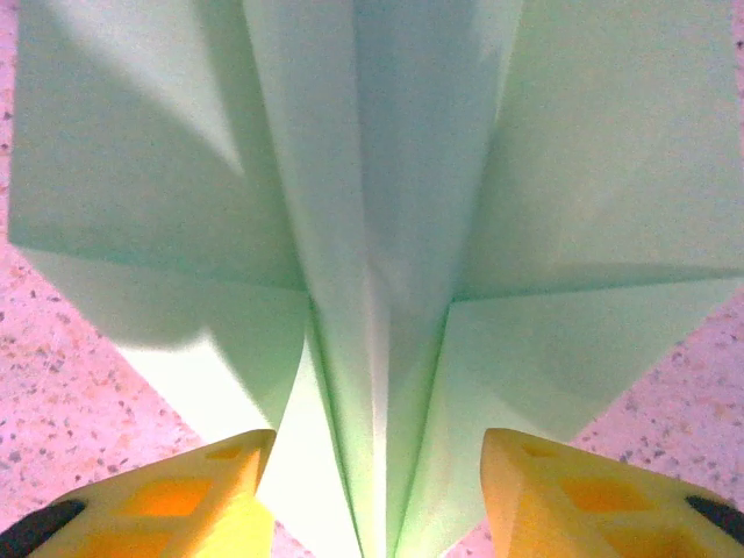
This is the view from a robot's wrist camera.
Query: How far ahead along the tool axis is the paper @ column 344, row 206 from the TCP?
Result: 26 millimetres
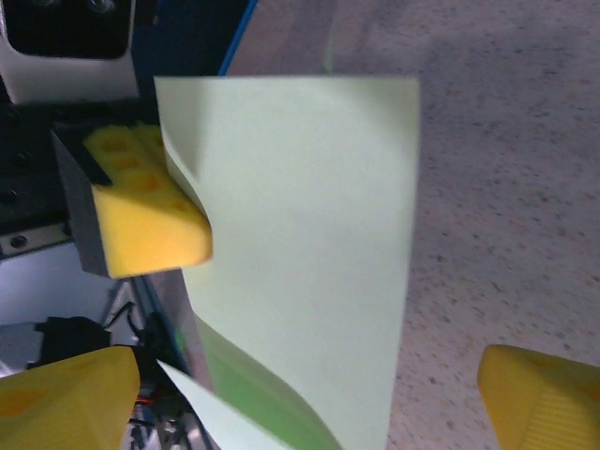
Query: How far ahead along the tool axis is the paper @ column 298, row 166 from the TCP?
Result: 10 millimetres
